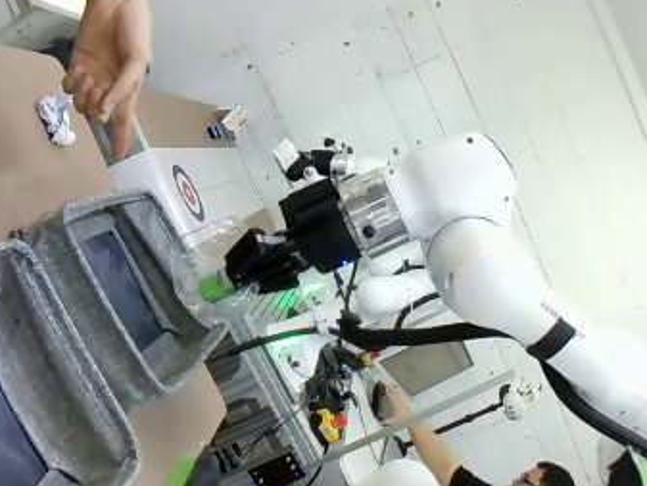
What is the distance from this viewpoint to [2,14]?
1.227 meters

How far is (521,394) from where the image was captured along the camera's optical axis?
3181 mm

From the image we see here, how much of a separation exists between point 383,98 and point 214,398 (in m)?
2.748

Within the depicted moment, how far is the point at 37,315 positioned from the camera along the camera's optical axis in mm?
566

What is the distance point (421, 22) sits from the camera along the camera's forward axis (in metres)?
3.472

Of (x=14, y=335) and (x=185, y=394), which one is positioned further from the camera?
(x=185, y=394)

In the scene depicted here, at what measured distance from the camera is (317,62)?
3563 mm

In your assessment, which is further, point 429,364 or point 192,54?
point 192,54

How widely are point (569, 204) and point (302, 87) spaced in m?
1.512

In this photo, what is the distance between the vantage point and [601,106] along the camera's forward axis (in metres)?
3.382

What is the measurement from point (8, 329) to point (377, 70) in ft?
10.372

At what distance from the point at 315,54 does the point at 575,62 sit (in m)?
1.344

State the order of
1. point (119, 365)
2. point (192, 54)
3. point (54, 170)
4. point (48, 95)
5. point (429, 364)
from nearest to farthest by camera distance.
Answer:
1. point (119, 365)
2. point (54, 170)
3. point (48, 95)
4. point (429, 364)
5. point (192, 54)

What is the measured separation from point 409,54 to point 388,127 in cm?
39.6

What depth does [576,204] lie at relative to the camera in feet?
11.340

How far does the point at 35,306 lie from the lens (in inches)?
22.22

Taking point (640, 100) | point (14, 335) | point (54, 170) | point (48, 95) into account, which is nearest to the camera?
point (14, 335)

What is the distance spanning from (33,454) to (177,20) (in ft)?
11.256

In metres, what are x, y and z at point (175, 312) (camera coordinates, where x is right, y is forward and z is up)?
(-0.202, 0.933, -0.092)

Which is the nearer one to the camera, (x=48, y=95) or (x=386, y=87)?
(x=48, y=95)

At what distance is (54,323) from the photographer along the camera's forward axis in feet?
1.862

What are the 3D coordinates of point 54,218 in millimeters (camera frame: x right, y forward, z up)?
(-267, 660, 28)

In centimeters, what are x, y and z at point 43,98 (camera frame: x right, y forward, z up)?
(-37.7, 87.8, 19.7)
